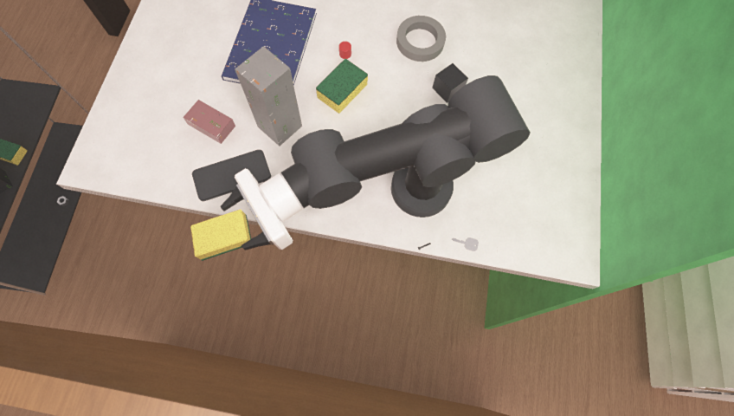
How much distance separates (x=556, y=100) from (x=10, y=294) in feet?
6.439

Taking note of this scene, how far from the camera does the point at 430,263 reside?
1.758m

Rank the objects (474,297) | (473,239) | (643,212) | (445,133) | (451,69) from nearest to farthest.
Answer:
1. (445,133)
2. (643,212)
3. (473,239)
4. (451,69)
5. (474,297)

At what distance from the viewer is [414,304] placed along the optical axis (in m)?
1.702

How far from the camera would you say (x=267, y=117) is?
878 millimetres

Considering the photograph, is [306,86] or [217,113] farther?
[306,86]

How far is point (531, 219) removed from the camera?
936 mm

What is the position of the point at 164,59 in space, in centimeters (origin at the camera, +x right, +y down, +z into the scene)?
(-47.3, -34.6, 104.6)

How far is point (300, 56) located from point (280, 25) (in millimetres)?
104

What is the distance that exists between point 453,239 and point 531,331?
96.9 centimetres

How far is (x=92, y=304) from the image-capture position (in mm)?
1670

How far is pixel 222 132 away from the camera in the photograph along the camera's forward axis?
95.6 cm

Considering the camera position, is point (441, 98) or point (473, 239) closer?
point (473, 239)

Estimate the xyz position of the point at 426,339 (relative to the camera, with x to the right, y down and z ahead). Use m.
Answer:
(0.219, 0.485, 1.660)

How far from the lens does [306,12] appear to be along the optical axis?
3.555 feet

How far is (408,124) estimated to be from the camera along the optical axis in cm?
74.4

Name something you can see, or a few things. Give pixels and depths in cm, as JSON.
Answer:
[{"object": "box", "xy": [209, 121], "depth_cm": 95.8}, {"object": "book", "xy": [272, 32], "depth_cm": 106.1}, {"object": "cylinder", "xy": [344, 49], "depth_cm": 103.4}]

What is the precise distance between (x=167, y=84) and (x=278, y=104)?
1.120 feet
